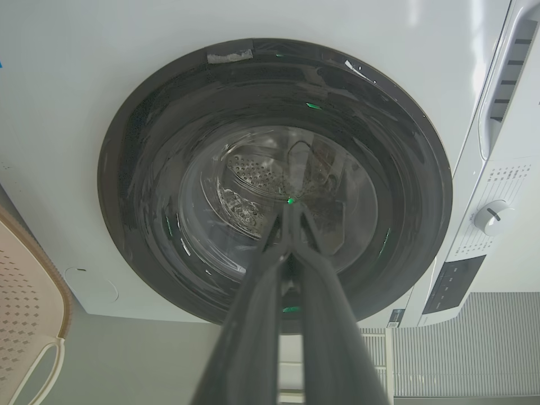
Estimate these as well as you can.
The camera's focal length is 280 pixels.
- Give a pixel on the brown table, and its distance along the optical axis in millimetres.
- No brown table in view, so I can't say.
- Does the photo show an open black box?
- No.
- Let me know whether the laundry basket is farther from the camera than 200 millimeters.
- Yes.
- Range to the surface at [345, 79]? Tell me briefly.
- Roughly 284 millimeters.
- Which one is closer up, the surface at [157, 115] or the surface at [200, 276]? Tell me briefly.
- The surface at [157, 115], I think.
